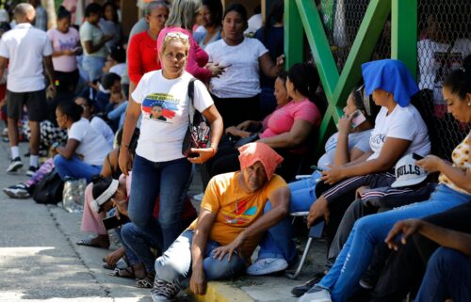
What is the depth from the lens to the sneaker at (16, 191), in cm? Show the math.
Edge pixels: (2, 190), (30, 190)
Actual size parallel to the image plane ≈ 31.2 cm
Size in the image = 30 - 2 = 28 px
Focal length ≈ 970 px
Depth = focal length * actual size / size in the image = 970 * 31.2 / 28 = 1080.9 cm
